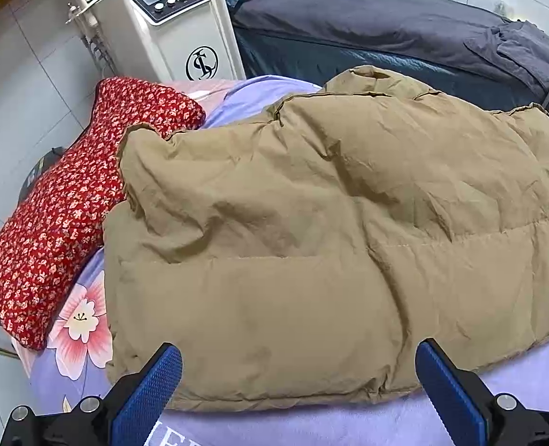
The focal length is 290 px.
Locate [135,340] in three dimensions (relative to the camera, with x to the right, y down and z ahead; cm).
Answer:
(-11.9, 9.4, 21.2)

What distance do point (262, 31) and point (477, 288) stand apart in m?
1.240

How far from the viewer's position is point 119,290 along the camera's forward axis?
23.6cm

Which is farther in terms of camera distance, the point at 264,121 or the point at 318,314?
the point at 264,121

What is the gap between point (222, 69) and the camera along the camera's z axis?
3.057 ft

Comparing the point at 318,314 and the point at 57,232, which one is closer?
the point at 318,314

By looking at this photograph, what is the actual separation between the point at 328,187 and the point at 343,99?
0.082m

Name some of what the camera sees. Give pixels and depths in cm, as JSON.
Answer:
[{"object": "white machine", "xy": [166, 24], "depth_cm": 67.0}, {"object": "tan puffer jacket", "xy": [347, 233], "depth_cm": 22.4}, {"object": "red floral pillow", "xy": [71, 205], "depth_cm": 34.2}]

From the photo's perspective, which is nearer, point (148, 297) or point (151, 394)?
point (151, 394)

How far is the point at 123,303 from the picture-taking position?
22.9 centimetres

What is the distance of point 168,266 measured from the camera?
0.231 m

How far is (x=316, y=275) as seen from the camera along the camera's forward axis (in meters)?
0.213

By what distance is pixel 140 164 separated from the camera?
23.5cm

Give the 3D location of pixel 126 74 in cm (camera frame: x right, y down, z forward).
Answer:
(-49.1, -50.1, 78.8)

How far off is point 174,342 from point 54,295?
10.22 inches

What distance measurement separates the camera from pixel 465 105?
22.7cm

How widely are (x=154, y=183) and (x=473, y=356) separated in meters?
0.295

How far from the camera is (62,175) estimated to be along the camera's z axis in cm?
36.7
